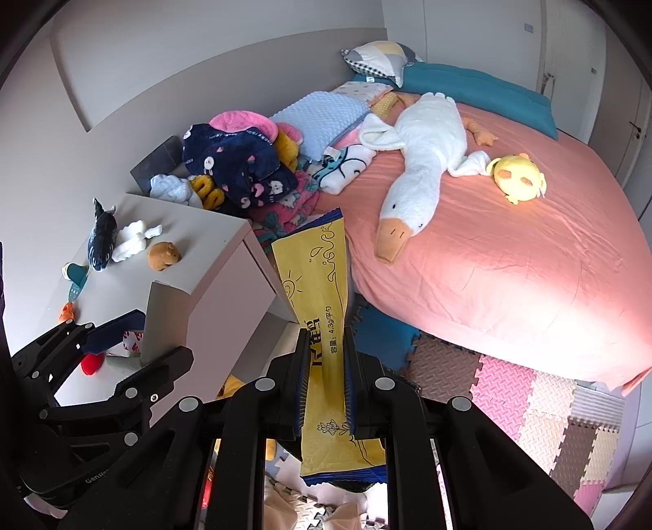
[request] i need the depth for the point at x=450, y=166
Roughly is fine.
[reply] 68 centimeters
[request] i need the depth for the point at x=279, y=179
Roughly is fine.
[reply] 56 centimeters
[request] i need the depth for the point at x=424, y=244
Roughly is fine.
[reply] 61 centimeters
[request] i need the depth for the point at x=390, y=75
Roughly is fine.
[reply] 112 centimeters
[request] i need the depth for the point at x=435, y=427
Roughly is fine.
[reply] 6 centimeters
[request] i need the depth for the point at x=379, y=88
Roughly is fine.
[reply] 107 centimeters
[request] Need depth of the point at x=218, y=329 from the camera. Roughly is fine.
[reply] 32 centimeters
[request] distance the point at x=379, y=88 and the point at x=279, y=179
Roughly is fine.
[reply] 103 centimeters
